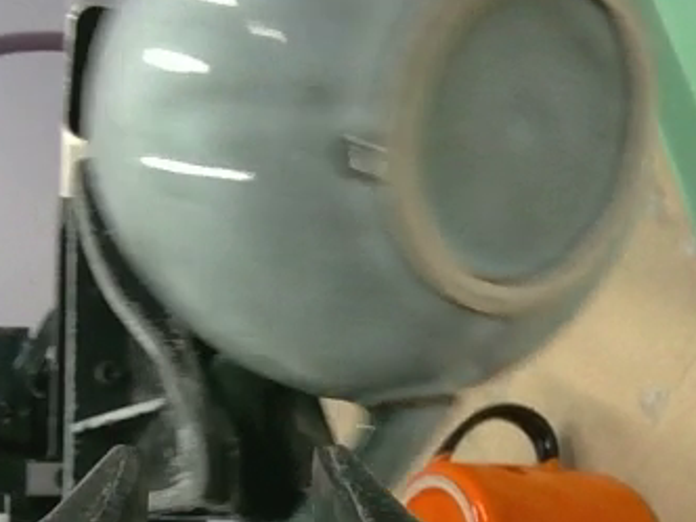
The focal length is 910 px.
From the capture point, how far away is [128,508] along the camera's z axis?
0.113m

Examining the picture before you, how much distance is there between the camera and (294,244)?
163 mm

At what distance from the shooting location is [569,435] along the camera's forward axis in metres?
0.437

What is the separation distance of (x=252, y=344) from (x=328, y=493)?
0.058 metres

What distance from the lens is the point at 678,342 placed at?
395 millimetres

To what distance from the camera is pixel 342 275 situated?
0.164m

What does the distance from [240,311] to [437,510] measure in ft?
0.757

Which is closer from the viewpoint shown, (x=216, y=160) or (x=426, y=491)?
(x=216, y=160)

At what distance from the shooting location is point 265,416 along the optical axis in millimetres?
188

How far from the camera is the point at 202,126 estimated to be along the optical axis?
16.1cm

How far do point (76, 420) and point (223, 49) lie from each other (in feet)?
0.393

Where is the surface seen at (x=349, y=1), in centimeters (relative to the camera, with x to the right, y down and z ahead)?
(-0.1, -4.3, 15.7)

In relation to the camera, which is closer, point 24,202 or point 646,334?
point 646,334

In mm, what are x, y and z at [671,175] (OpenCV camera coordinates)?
(138, -36, 418)

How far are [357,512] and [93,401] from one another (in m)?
0.146

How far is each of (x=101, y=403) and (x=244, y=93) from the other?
4.41 inches

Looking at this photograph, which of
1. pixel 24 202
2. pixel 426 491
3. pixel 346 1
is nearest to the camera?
pixel 346 1

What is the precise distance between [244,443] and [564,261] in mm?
72

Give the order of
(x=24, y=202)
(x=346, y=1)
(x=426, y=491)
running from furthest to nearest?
1. (x=24, y=202)
2. (x=426, y=491)
3. (x=346, y=1)

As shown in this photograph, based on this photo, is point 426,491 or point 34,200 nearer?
point 426,491

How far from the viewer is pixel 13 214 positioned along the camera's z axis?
2.073ft

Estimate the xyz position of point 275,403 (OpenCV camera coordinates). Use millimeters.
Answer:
(-16, 30, 191)

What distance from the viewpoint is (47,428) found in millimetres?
296
